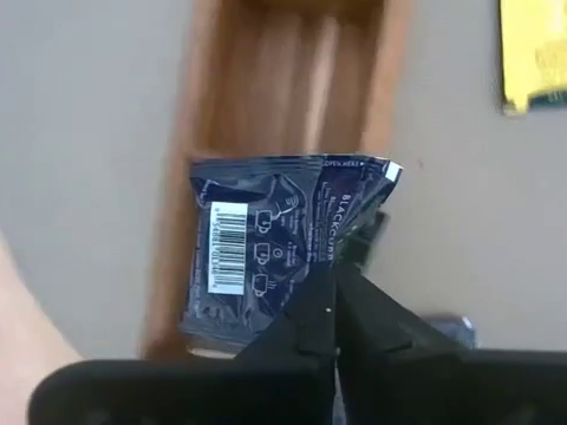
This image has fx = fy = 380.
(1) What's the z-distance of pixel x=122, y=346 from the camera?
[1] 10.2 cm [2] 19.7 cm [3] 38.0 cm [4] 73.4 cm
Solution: [2] 19.7 cm
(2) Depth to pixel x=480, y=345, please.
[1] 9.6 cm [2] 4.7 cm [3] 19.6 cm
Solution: [3] 19.6 cm
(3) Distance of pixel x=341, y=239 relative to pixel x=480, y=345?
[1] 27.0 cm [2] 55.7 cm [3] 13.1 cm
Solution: [3] 13.1 cm
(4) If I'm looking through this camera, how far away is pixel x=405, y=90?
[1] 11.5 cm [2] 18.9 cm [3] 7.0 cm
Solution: [2] 18.9 cm
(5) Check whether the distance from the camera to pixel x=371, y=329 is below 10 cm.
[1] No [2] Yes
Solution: [2] Yes
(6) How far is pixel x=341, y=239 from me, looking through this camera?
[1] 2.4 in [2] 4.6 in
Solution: [2] 4.6 in
